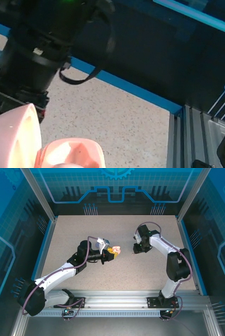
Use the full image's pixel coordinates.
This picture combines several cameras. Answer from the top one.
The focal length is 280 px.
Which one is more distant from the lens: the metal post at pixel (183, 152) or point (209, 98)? point (209, 98)
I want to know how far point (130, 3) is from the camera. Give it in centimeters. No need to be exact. 67
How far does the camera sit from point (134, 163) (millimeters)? 485
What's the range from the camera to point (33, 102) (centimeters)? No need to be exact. 24
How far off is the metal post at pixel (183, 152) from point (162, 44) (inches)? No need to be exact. 10
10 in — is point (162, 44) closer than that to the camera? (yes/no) no
